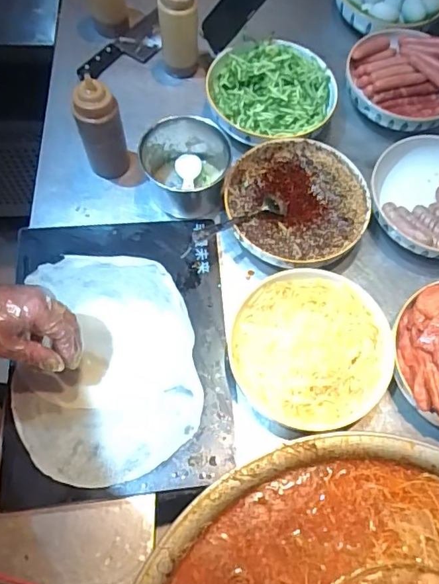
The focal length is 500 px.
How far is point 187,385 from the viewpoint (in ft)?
2.299

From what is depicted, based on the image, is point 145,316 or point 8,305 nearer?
point 8,305

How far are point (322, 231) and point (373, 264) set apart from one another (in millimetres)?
108

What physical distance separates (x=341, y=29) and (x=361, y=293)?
62.6 centimetres

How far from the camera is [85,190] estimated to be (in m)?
0.851

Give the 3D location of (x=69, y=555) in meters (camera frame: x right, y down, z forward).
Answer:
(-0.184, 0.325, 0.640)

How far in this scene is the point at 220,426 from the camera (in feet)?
2.224

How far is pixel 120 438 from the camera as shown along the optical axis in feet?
2.188

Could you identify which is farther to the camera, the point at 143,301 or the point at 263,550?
the point at 143,301

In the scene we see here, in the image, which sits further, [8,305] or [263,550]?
[263,550]

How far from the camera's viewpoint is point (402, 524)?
615 millimetres

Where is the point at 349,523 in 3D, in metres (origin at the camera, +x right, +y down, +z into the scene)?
(0.163, 0.288, 0.617)

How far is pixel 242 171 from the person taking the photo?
2.673ft

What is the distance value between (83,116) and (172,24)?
0.900 feet

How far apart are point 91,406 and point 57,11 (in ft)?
2.587

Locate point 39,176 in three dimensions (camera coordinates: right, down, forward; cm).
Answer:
(-30.1, -19.6, 86.9)

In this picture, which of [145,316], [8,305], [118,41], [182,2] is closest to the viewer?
[8,305]

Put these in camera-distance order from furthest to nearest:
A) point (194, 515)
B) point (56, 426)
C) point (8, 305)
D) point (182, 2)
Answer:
1. point (182, 2)
2. point (56, 426)
3. point (194, 515)
4. point (8, 305)

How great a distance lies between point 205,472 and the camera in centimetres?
65.6

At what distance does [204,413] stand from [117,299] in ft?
0.703

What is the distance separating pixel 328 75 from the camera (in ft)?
2.896

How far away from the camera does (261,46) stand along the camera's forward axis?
908 mm

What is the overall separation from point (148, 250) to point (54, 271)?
0.140 meters
